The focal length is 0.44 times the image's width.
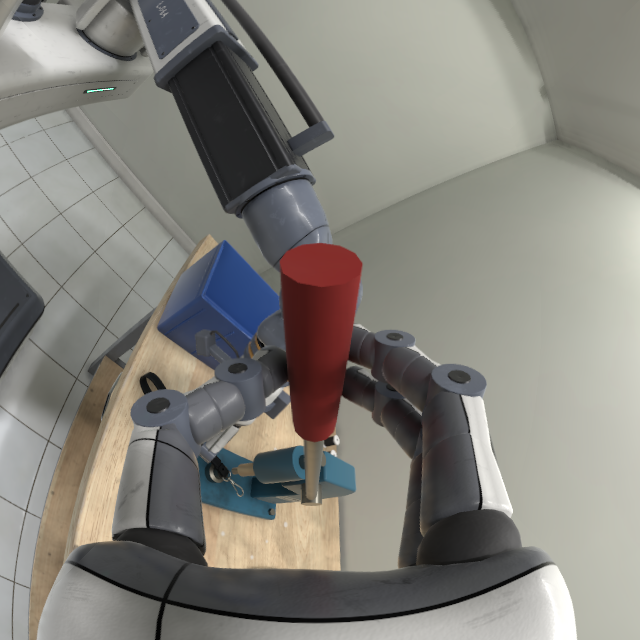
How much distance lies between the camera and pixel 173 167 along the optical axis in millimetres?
1386

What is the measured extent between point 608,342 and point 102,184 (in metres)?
2.418

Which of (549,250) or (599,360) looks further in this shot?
(549,250)

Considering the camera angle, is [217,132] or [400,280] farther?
[400,280]

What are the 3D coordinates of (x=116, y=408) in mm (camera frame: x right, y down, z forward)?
(-264, 115, 286)

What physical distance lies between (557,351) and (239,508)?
0.839 metres

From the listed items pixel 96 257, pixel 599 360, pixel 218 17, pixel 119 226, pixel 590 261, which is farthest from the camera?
pixel 119 226

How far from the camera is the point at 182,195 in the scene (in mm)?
1520

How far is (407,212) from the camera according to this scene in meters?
1.453

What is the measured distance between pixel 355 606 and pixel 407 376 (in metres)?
0.072

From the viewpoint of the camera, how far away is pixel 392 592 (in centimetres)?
2.2

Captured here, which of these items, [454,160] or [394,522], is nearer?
[394,522]

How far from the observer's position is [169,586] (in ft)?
0.067

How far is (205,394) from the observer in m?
0.086

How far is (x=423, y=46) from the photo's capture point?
2.998ft

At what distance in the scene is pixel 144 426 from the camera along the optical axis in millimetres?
67

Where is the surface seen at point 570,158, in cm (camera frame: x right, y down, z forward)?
(145.0, -93.5, 97.0)

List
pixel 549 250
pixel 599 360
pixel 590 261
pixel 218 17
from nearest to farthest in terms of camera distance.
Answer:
pixel 218 17 < pixel 599 360 < pixel 590 261 < pixel 549 250

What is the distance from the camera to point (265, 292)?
54.3 centimetres

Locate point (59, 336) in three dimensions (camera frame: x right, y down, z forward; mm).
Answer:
(-1093, 69, 822)

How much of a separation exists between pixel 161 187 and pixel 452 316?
1781 millimetres

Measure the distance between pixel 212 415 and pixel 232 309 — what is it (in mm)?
510

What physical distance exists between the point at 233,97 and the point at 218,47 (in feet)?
0.236
